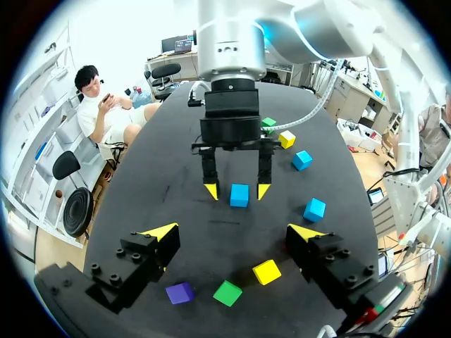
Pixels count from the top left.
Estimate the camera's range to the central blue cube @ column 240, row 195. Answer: Approximately 25.0 cm.
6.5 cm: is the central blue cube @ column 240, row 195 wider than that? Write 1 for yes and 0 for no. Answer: 0
